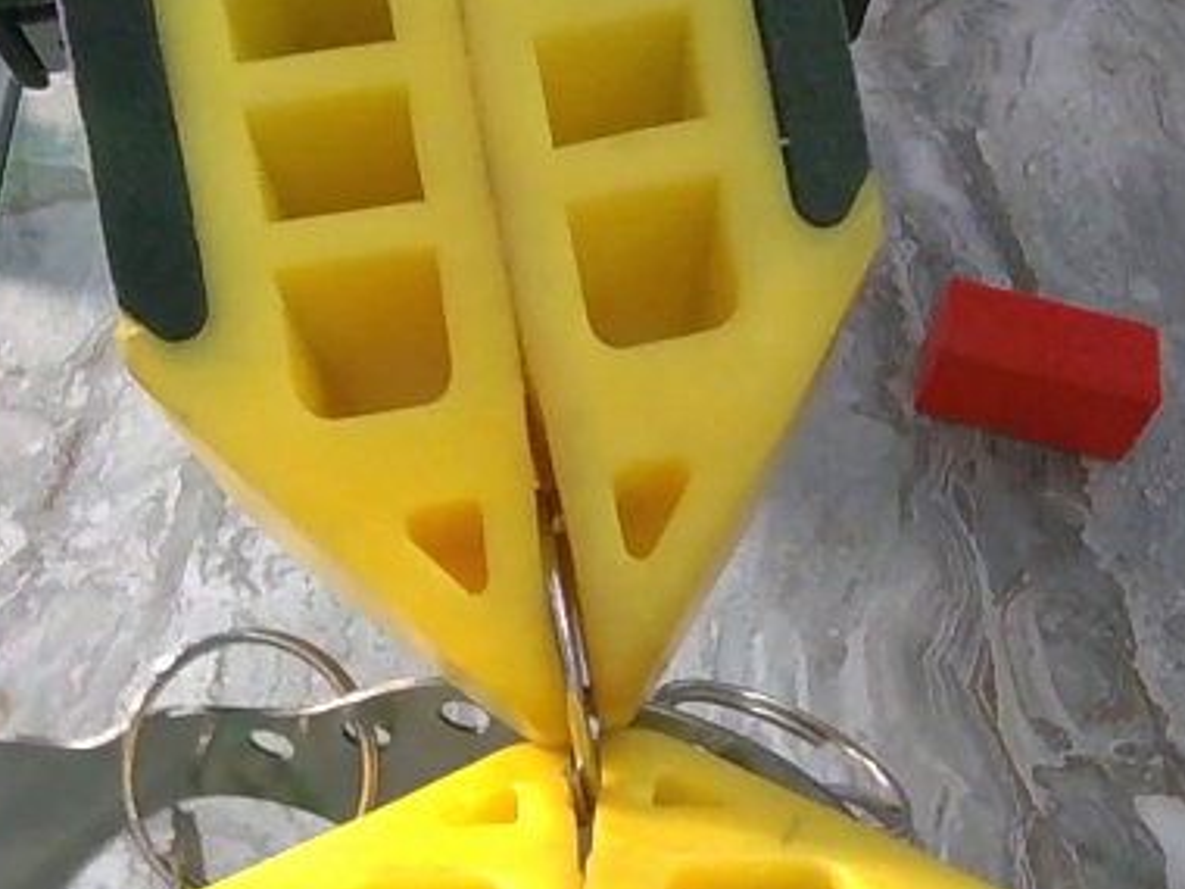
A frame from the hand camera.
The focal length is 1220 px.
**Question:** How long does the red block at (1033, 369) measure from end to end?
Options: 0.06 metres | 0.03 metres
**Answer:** 0.06 metres

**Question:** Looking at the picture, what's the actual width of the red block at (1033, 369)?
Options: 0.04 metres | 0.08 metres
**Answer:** 0.04 metres

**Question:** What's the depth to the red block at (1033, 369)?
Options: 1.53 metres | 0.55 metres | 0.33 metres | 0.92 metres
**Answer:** 0.33 metres

